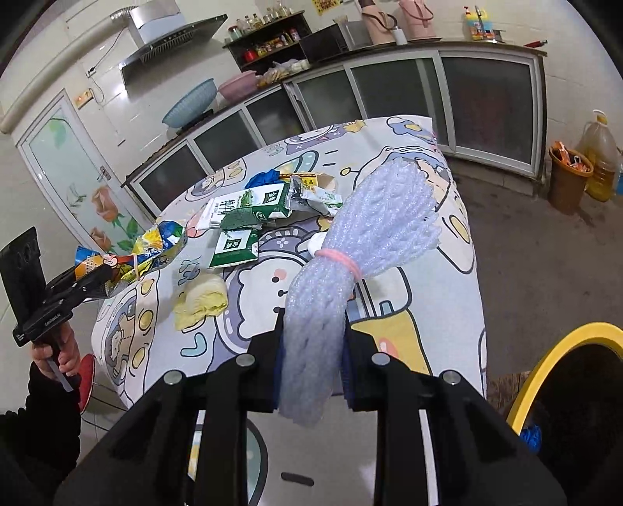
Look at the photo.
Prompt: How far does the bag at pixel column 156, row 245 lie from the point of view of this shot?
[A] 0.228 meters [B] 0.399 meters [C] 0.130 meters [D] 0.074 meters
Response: A

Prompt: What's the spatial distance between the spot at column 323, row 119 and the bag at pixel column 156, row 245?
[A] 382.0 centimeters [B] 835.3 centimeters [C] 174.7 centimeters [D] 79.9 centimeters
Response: C

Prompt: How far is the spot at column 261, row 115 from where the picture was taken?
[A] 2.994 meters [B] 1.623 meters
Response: B

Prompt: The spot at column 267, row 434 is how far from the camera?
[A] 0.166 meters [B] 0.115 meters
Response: A

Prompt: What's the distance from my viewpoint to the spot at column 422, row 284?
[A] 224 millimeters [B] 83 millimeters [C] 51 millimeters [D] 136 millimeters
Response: A

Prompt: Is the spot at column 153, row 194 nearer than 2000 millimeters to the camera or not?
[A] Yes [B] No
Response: A

